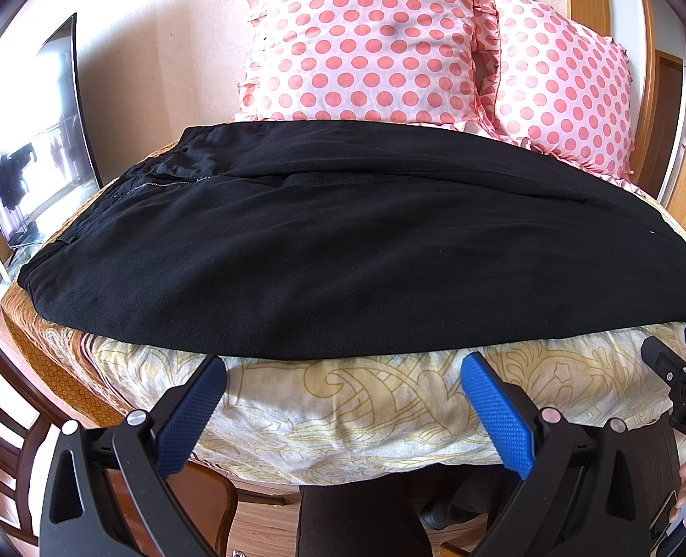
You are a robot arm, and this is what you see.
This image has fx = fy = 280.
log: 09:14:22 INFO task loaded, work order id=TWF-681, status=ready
Q: Is the surface at (180, 395) further away from the camera than the flat black pants located at (346, 255)? (yes/no)
A: No
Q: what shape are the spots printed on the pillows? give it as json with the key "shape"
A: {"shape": "round"}
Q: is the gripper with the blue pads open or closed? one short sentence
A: the gripper is open, with its two fingers spread wide apart.
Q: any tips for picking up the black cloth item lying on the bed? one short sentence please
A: pinch it gently by an edge and lift slowly so it doesn't bunch up or drag the cover along.
Q: Camera distance of the surface at (504, 409)?
A: Around 2.8 inches
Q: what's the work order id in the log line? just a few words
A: it's TWF-681
